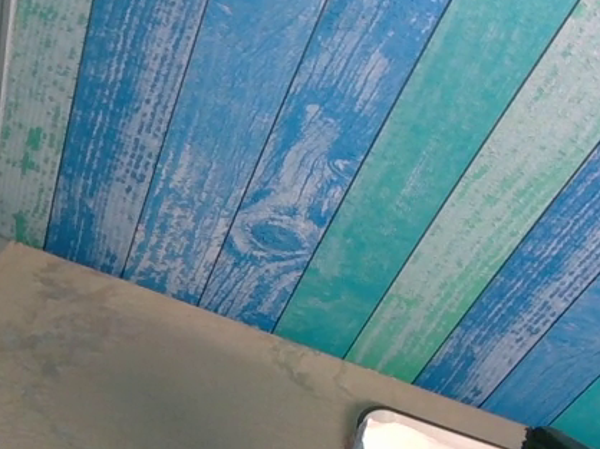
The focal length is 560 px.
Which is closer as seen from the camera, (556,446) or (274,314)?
(556,446)

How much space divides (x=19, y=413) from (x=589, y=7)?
1.902 feet

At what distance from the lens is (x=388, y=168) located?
567 mm

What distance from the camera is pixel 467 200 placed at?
0.581m

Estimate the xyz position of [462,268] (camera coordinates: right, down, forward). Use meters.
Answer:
(0.175, 0.049, 0.621)

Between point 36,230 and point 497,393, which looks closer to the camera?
point 36,230

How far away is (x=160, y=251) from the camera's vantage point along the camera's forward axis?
62.1 cm

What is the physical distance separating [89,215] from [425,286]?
0.379m

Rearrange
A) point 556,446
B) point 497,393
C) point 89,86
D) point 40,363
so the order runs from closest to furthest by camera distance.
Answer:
point 556,446, point 40,363, point 89,86, point 497,393

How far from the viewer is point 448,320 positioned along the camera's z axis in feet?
2.147

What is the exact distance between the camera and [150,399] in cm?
50.4

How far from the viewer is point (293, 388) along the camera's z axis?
0.591m

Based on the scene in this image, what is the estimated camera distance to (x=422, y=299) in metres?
0.641

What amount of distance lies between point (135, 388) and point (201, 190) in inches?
8.28

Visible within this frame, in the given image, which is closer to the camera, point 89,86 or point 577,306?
point 89,86

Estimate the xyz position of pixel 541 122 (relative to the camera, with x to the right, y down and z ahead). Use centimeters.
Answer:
(22.1, -9.2, 54.0)

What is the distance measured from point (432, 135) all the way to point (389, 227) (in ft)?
0.345

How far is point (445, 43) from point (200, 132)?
9.35 inches

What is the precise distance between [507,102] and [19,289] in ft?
1.654

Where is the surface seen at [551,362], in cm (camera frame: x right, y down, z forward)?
(29.9, 16.5, 67.8)

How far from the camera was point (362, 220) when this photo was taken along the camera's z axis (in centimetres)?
59.6

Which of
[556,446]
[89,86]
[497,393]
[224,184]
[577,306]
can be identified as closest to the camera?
[556,446]

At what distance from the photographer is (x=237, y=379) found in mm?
570
